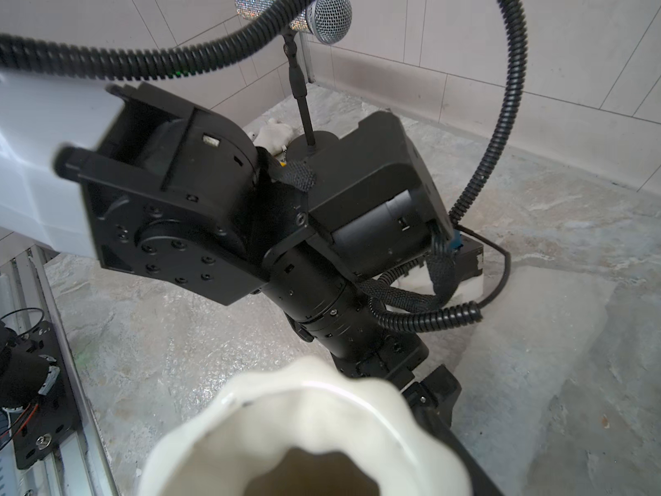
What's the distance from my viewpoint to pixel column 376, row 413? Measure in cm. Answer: Roughly 6.7 centimeters
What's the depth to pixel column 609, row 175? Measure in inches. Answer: Roughly 17.2 inches
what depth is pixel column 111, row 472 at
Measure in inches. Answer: Roughly 12.1 inches
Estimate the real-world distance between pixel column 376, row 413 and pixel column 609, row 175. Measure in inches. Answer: Roughly 22.7 inches
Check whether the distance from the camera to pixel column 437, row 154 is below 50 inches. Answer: Yes
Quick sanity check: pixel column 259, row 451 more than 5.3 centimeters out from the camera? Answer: Yes
